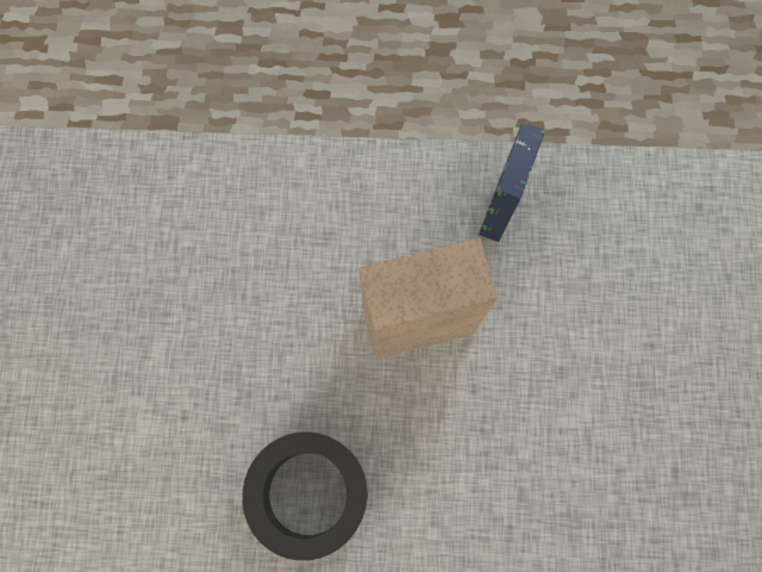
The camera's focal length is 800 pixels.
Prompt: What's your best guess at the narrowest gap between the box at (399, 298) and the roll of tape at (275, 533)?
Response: 8.8 cm

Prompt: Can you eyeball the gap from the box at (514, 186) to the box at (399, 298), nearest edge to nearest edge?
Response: 5.8 cm

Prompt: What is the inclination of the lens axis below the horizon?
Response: 77°

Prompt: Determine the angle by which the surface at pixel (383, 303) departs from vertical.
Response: 90°

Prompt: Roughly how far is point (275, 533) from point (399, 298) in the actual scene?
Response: 25.1 cm

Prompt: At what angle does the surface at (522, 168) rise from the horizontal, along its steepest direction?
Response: 0°

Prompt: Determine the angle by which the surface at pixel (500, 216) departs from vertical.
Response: 0°

